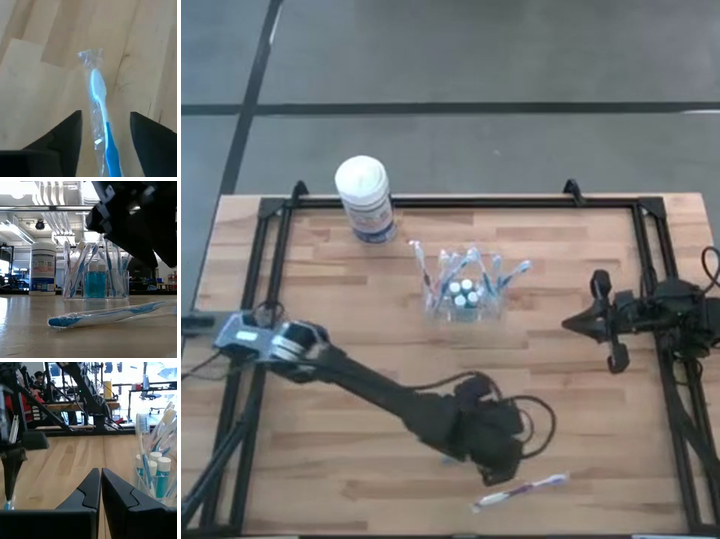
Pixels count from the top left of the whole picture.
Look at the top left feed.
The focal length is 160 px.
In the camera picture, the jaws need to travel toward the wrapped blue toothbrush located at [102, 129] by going down.
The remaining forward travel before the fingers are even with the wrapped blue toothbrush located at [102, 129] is 0.040 m.
